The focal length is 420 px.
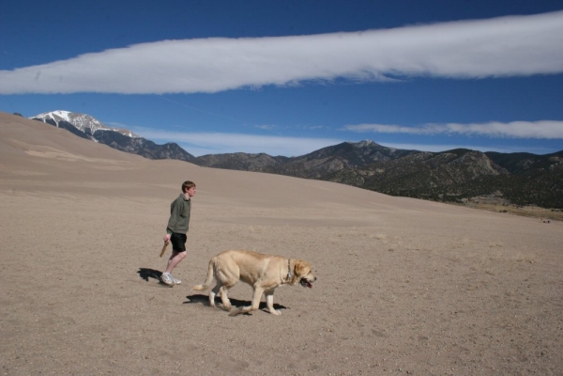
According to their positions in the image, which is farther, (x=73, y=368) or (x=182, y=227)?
(x=182, y=227)

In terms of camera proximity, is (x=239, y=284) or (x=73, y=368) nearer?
(x=73, y=368)

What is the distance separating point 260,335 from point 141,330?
5.21 ft

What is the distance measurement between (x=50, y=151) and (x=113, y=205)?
3373cm

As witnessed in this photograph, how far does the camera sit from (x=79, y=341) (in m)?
5.12

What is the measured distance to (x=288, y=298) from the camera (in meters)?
8.02

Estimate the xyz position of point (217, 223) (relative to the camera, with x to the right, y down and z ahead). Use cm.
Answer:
(-314, 172, 2070)

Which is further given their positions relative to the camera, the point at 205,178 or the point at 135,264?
the point at 205,178

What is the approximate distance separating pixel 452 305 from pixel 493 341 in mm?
1888

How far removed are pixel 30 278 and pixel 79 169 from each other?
3918cm

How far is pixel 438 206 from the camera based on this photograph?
53.6m

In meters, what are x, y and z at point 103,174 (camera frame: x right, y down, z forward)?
(-17.59, -1.35, 41.97)

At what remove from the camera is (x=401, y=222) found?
2897 cm

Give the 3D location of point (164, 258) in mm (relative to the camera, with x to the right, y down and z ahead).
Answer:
(-3154, 1887, 11453)

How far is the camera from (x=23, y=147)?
5181cm

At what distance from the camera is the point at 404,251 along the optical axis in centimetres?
1455

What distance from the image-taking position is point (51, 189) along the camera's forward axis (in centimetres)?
2997

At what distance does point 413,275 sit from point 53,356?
27.0 ft

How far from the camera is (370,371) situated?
4895mm

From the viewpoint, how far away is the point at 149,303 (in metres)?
6.86

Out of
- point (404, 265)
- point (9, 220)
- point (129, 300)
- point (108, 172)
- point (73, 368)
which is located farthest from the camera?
point (108, 172)

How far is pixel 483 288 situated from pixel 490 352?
4187 mm

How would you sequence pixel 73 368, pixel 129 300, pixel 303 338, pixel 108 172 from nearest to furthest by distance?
pixel 73 368 < pixel 303 338 < pixel 129 300 < pixel 108 172
